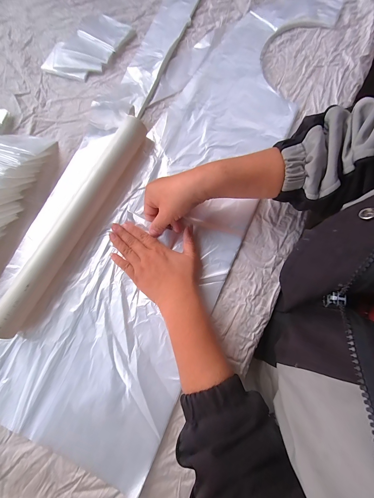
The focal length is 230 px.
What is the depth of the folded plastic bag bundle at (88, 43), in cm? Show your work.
Endpoints: (113, 18), (62, 77)
Physical span ≈ 14.5 cm
Span in pixels = √((113 - 62)² + (77 - 18)²) = 78 px
Depth = focal length × physical span / span in pixels = 230 × 14.5 / 78 = 42.8 cm
